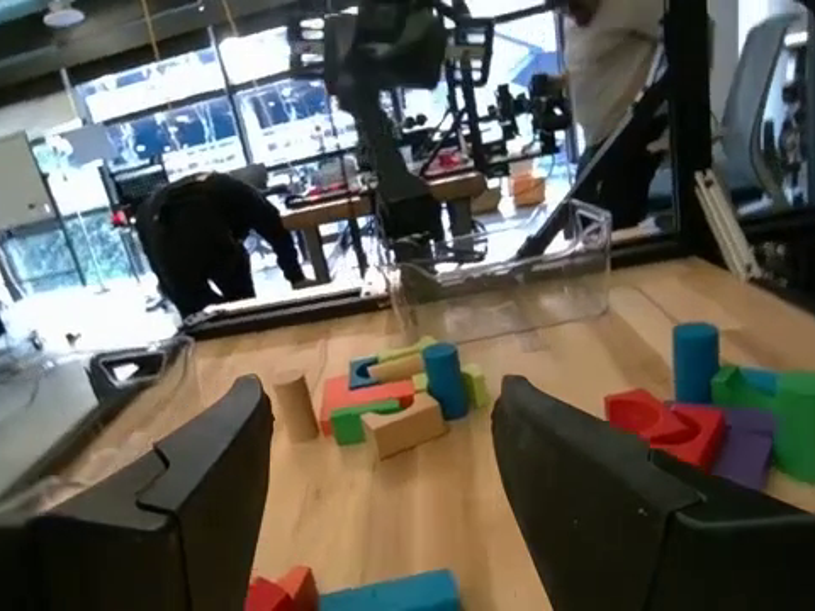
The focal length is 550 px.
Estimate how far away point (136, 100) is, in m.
3.994
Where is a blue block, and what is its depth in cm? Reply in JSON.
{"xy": [695, 338], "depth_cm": 39.1}
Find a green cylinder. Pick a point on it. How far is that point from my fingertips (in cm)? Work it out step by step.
Where the fingertips would meet: at (380, 407), depth ~ 11.0 cm
Green cylinder: at (809, 391), depth ~ 30.6 cm
Ahead = object depth - fingertip depth = 30.6 - 11.0 = 19.6 cm
Right of the fingertips ~ 26.0 cm
Down from the fingertips ~ 2.6 cm
Total distance = sqrt(ahead**2 + right**2 + down**2) = sqrt(19.6**2 + 26.0**2 + 2.6**2) = 32.7 cm
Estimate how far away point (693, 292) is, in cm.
59.9
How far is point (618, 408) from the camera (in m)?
0.396
